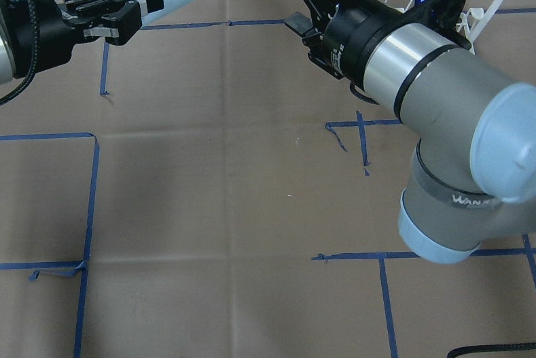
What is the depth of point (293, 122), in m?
0.881
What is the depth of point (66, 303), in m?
0.773
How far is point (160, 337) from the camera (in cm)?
74.2
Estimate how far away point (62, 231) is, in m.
0.826
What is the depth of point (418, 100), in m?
0.369
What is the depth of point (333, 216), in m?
0.806
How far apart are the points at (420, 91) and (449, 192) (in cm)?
8.6
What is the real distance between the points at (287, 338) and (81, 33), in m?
0.543
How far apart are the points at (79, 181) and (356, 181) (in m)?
0.495
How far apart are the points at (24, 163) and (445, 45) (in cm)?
74.5
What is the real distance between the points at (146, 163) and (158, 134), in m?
0.060
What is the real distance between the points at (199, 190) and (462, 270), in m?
0.449
